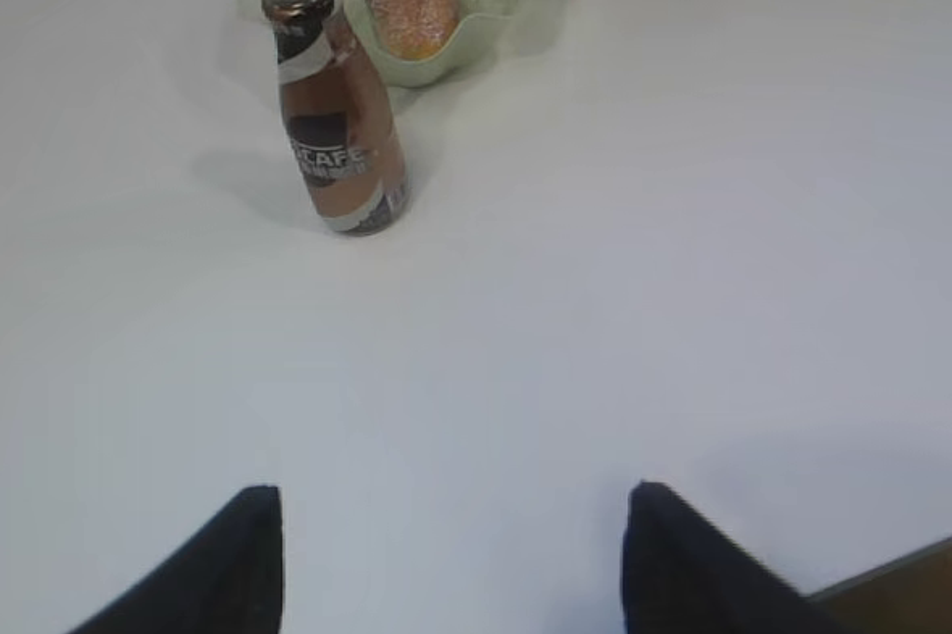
For alignment with the coffee bottle @ (x=336, y=112), the direction of travel is left.
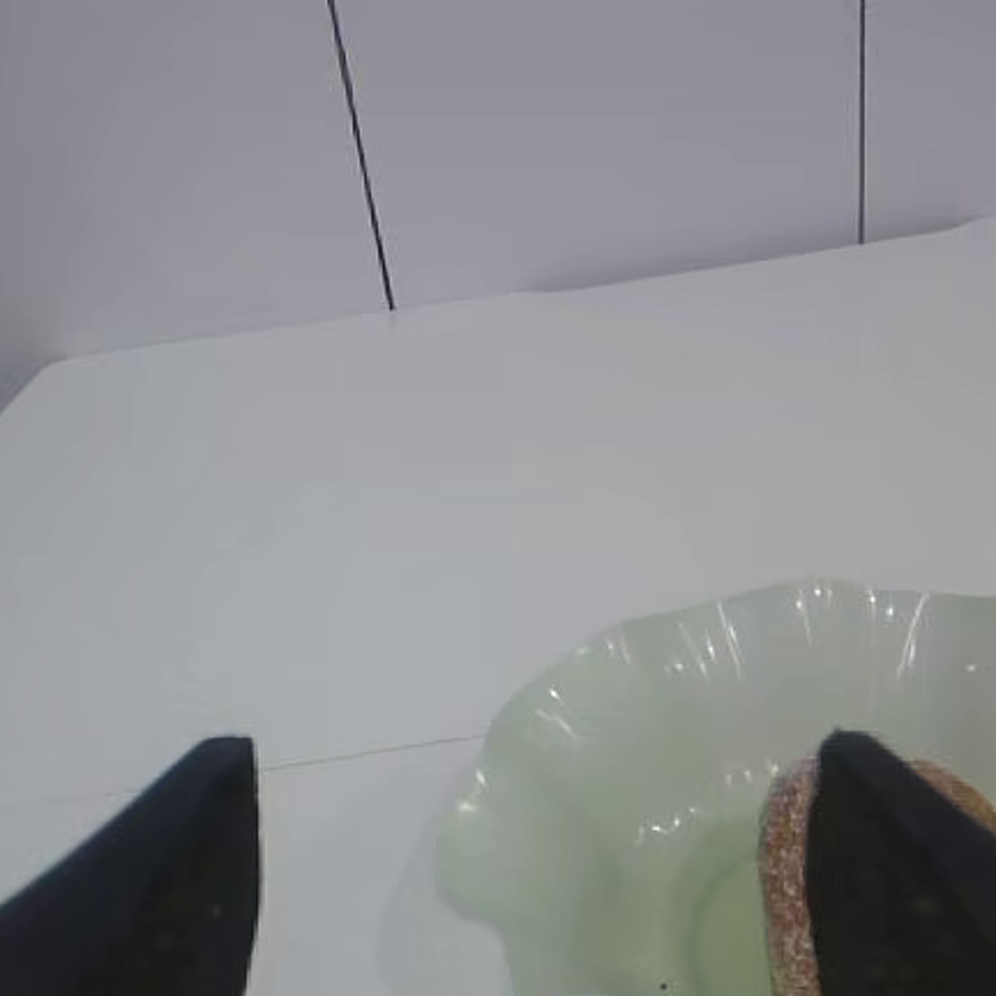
For alignment with the bread @ (x=782, y=828), the direction of travel is right.
